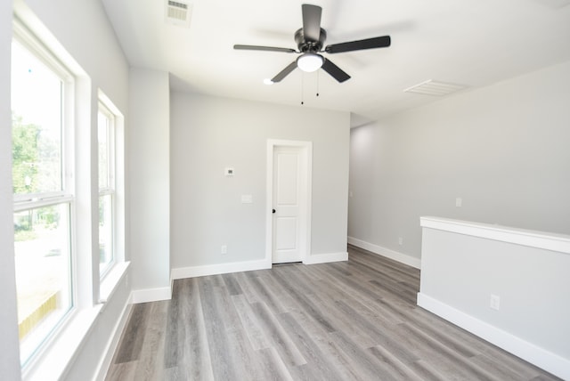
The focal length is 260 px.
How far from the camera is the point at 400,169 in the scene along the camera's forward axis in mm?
4805

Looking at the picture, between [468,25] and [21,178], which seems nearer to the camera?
[21,178]

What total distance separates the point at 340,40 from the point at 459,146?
263cm

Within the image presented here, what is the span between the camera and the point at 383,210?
515 cm

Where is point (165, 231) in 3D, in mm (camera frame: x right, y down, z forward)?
(-1485, 513, 3186)

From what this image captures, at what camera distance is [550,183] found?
285cm

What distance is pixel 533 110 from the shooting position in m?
3.00

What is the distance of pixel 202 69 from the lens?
3008mm

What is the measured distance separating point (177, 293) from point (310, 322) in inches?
69.4

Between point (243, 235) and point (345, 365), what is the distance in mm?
2495

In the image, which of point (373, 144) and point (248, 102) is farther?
point (373, 144)

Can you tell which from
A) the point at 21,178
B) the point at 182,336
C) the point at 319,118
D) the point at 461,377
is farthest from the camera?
the point at 319,118

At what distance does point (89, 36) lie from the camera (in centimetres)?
168

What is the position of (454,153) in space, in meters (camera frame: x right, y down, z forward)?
(2.56, -0.56, 3.88)

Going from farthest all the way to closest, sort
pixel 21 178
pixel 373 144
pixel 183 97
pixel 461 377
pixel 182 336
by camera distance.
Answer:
pixel 373 144 → pixel 183 97 → pixel 182 336 → pixel 461 377 → pixel 21 178

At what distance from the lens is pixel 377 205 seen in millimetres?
5309

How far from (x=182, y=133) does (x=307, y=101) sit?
2.02 metres

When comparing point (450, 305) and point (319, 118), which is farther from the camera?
point (319, 118)

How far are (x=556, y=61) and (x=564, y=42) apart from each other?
483 millimetres

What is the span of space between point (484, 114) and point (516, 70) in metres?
0.65

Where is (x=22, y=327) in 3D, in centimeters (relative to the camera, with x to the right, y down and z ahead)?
(-120, 63, 118)

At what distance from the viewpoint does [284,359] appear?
2.14 m

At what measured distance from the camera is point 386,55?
2625 millimetres
